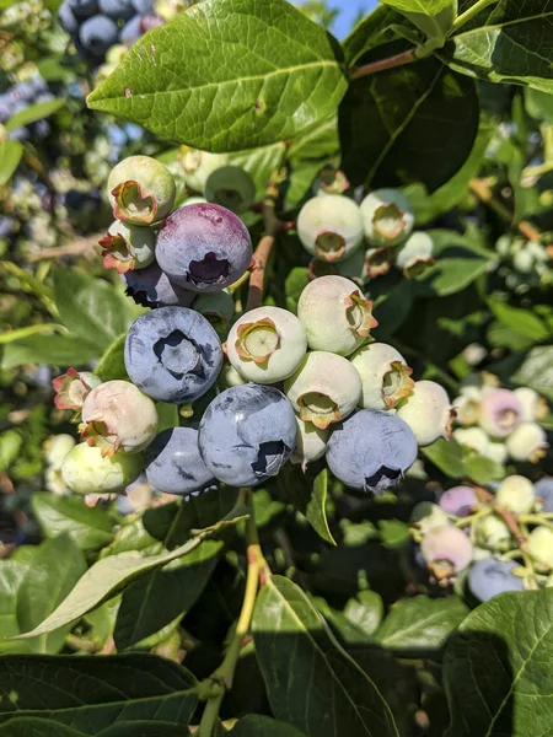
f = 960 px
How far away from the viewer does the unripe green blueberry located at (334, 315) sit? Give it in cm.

15.2

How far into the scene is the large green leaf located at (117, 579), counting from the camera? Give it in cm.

15.4

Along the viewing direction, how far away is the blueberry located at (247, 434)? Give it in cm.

14.3

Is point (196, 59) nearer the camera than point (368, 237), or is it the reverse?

point (196, 59)

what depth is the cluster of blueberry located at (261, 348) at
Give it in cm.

14.7

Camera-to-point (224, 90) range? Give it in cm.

16.1

